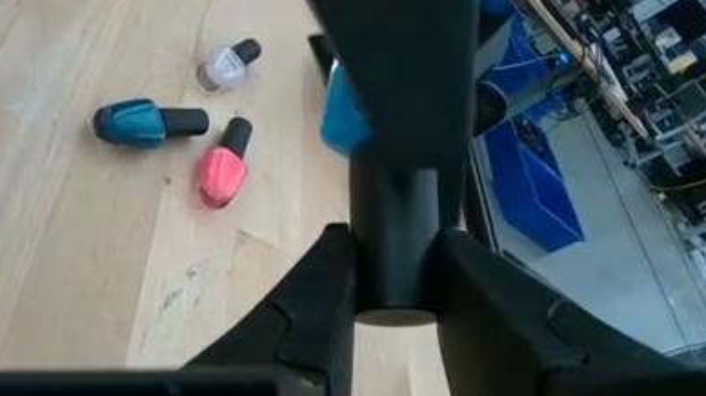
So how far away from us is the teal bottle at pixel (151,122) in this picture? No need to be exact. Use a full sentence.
The teal bottle at pixel (151,122) lies at roughly 283mm from the camera.
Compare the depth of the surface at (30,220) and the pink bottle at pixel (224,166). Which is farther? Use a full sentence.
In terms of distance to the camera, between the surface at (30,220) and the pink bottle at pixel (224,166) the larger belongs to the pink bottle at pixel (224,166).
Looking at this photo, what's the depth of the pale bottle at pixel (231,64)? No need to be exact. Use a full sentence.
The pale bottle at pixel (231,64) is at a depth of 360mm.
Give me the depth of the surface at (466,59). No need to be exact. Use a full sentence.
The range from the camera to the surface at (466,59) is 90mm.
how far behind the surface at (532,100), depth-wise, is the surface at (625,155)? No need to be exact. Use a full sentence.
The additional distance from the camera to the surface at (625,155), beyond the surface at (532,100), is 2069mm.
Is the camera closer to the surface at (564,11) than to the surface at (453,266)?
no
